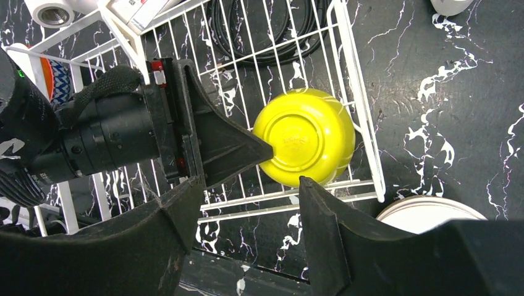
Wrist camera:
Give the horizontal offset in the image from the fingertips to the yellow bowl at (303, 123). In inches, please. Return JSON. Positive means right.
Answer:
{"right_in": 1.9}
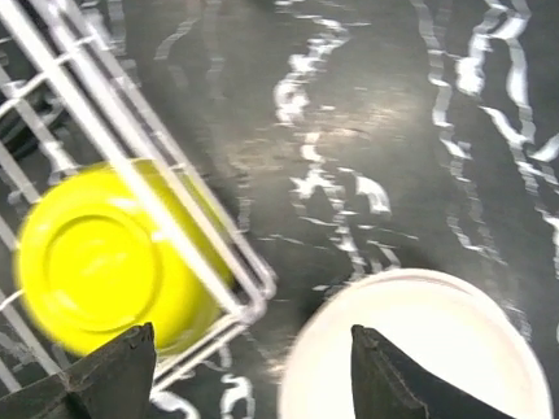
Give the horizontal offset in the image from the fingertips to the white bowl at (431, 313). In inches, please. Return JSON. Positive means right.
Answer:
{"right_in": 3.0}
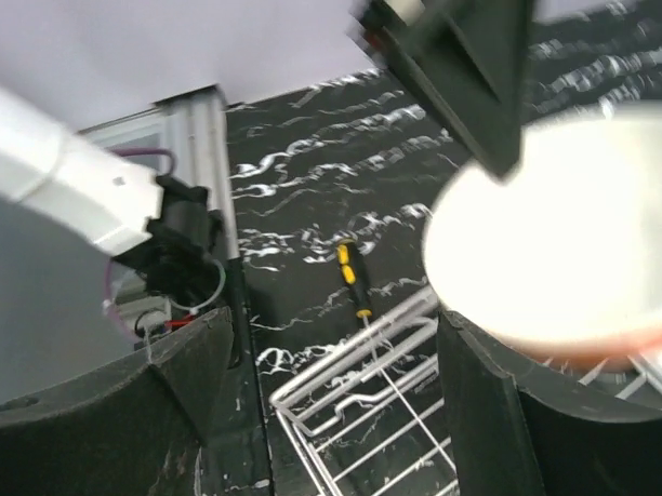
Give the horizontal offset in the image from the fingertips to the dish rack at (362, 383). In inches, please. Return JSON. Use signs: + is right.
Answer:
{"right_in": 0.6}
